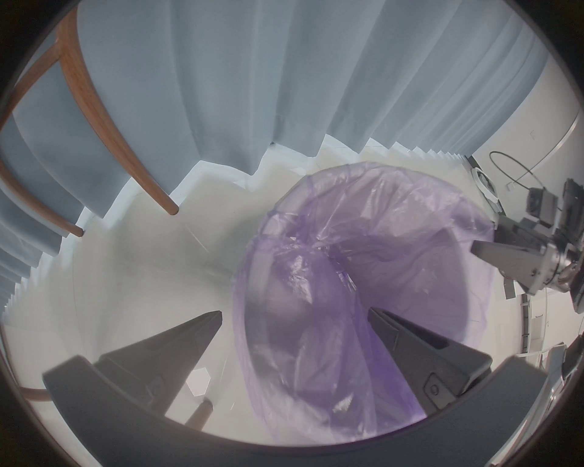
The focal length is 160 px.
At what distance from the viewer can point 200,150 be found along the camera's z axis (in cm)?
32.1

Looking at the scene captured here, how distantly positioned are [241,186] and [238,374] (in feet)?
1.343

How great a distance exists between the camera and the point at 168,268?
27.0cm

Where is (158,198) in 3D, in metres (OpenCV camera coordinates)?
(-0.257, -0.070, 0.244)

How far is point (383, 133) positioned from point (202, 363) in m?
0.860

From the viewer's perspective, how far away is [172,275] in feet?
0.876

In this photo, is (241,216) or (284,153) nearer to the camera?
(241,216)

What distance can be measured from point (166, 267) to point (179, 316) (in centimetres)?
10.3

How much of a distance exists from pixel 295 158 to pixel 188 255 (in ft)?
1.230

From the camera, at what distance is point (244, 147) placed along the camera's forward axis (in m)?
0.281

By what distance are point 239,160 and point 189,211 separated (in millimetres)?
163

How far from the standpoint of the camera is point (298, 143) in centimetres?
37.3

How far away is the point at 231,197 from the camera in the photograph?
357 mm

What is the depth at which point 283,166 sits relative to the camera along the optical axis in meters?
0.422

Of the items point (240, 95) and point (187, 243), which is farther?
point (187, 243)

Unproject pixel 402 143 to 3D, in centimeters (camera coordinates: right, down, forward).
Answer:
(51.6, -42.3, 57.5)

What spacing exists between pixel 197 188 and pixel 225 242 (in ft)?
0.536

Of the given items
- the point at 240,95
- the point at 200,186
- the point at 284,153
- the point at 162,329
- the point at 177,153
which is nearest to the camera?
the point at 240,95

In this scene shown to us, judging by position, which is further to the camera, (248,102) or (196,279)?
(196,279)

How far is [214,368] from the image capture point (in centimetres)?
22.1

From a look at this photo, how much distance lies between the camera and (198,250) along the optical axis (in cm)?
29.7

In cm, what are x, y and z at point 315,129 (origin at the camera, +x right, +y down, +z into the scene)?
(5.4, -24.6, 32.5)

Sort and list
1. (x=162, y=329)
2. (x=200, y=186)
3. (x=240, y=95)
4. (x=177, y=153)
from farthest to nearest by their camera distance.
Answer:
(x=200, y=186)
(x=177, y=153)
(x=162, y=329)
(x=240, y=95)
